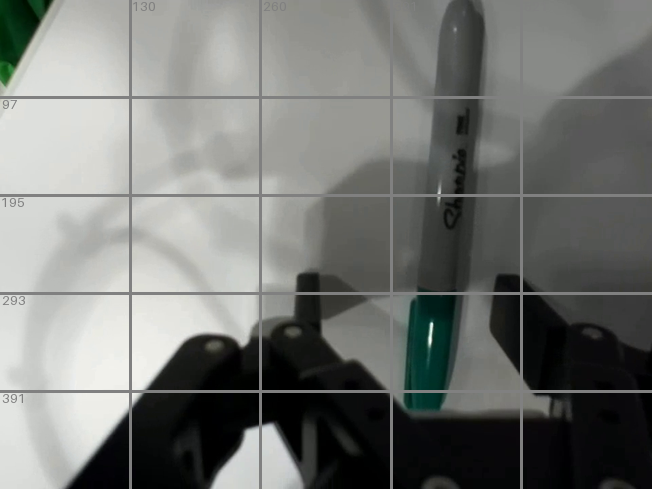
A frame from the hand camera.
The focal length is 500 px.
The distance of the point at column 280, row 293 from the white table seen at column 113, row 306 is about 59 millimeters.
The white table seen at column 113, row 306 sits 172 millimeters from the camera.
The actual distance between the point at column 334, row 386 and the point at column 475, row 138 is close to 95 millimeters.
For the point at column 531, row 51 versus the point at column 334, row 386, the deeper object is the point at column 531, row 51.
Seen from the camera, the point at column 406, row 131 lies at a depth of 155 millimeters.
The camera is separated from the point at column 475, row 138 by 154 millimeters.
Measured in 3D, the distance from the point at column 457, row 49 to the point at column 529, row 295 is 75 millimeters.
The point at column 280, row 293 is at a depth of 169 millimeters.
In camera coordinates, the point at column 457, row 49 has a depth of 146 millimeters.
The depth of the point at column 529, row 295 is 146 millimeters.
